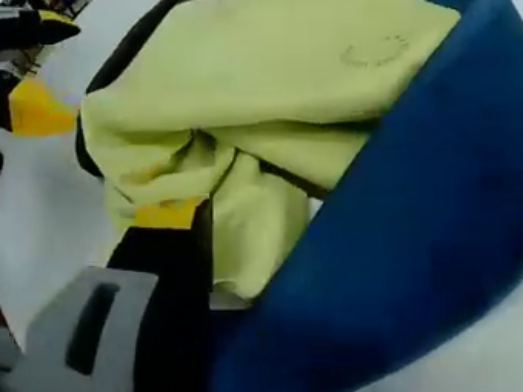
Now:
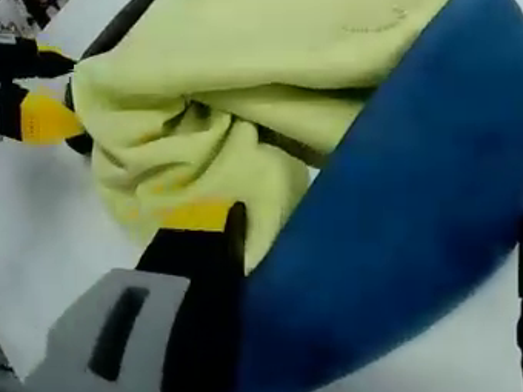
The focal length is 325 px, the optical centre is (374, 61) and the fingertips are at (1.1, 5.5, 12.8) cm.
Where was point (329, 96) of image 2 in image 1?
[333, 129]
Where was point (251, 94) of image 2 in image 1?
[255, 129]
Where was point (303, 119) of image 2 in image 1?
[306, 154]
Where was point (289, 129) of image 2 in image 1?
[292, 165]
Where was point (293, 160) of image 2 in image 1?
[295, 192]
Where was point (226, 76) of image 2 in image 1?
[230, 108]
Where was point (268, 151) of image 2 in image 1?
[270, 184]
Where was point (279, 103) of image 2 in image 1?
[282, 138]
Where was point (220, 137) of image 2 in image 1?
[224, 172]
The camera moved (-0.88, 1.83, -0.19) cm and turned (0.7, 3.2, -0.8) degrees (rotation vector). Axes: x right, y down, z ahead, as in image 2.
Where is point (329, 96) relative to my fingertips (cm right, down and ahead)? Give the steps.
Same point in image 1: (333, 129)
Lens distortion: small
With the camera's turn undone = (333, 129) rotated by (-0.7, -3.2, 0.8) degrees = (313, 133)
Disparity in y = 133 - 96 = 37 px
Pixels from centre = 133 - 61 = 72 px
Depth = (focal length · move down - pixels from centre · move ahead) / disparity = (325 · 1.83 - 72 · (-0.19)) / 37 = (594.75 - (-13.68)) / 37 = 608.43 / 37 = 16.4 cm
Right of the camera = (x - centre x) · depth / focal length = (329 - 374) · 16.4 / 325 = -2.3 cm
Down from the camera = (y - centre y) · depth / focal length = (96 - 61) · 16.4 / 325 = 1.8 cm
Offset = (right, down, depth) - fingertips = (-2.3, 1.8, 16.4) - (1.1, 5.5, 12.8) = (-3.4, -3.7, 3.6) cm
Is that point where the fingertips would close? no
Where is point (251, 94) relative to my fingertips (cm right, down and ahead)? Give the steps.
Same point in image 1: (255, 129)
Lens distortion: small
With the camera's turn undone = (255, 129) rotated by (-0.7, -3.2, 0.8) degrees = (233, 133)
Disparity in y = 133 - 94 = 39 px
Pixels from centre = 133 - 61 = 72 px
Depth = (focal length · move down - pixels from centre · move ahead) / disparity = (325 · 1.83 - 72 · (-0.19)) / 39 = (594.75 - (-13.68)) / 39 = 608.43 / 39 = 15.6 cm
Right of the camera ≈ -6.3 cm
Down from the camera ≈ 1.7 cm
Offset = (right, down, depth) - fingertips = (-6.3, 1.7, 15.6) - (1.1, 5.5, 12.8) = (-7.4, -3.8, 2.8) cm
Is that point where the fingertips would close? no
